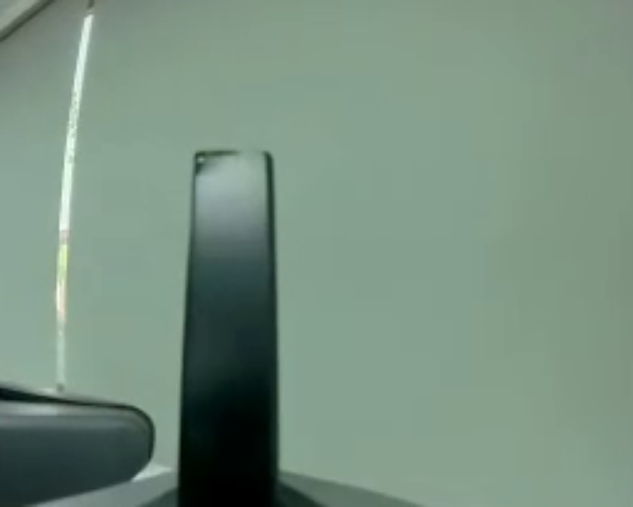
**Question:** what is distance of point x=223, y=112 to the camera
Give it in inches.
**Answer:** 39.4

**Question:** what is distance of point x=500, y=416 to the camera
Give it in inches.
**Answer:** 28.9

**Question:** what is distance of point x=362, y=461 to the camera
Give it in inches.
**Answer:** 30.9

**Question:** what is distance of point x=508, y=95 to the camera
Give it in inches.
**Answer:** 32.3

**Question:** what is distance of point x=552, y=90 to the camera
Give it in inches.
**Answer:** 31.3

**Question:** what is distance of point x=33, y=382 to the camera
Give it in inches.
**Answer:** 42.3

